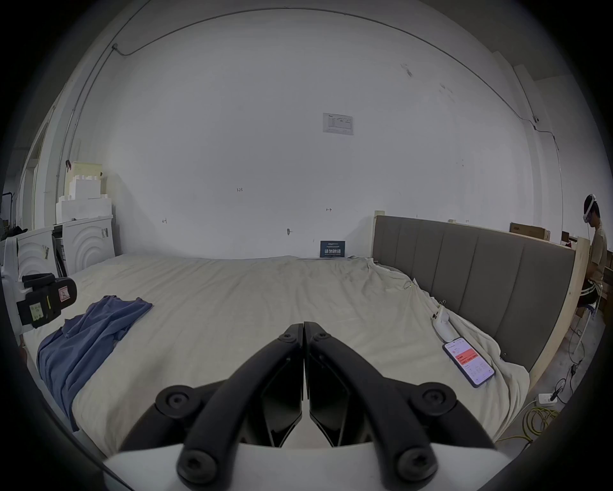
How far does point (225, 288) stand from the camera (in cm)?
68.0

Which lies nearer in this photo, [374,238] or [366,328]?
[366,328]

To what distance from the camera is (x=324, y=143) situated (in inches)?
43.77

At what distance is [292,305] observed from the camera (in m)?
0.583

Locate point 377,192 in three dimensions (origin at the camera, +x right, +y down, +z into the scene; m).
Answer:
(0.505, -0.385, 1.206)

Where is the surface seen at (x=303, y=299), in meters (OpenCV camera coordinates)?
(-0.013, 0.191, 0.631)

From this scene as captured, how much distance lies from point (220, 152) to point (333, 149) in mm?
781

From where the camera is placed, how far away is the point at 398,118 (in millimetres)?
1097

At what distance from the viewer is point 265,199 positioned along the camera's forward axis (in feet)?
3.791

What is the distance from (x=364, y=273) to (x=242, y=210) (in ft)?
2.825

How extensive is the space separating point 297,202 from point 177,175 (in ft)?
3.062

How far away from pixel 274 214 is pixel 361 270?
65.7 cm

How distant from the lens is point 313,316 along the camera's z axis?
526mm

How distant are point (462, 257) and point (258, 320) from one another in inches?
25.89

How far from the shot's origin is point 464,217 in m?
1.312

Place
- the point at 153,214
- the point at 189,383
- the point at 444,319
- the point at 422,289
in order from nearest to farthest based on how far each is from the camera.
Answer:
the point at 189,383, the point at 444,319, the point at 422,289, the point at 153,214

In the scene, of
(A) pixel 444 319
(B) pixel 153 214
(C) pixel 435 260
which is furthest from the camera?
(B) pixel 153 214

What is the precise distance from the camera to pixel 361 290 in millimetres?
686

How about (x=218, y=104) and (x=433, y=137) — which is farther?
(x=433, y=137)

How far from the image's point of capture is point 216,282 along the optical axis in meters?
0.723

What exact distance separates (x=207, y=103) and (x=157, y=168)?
630 millimetres

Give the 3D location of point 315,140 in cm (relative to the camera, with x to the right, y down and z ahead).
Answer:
(5.9, -71.8, 110.3)

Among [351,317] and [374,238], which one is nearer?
[351,317]
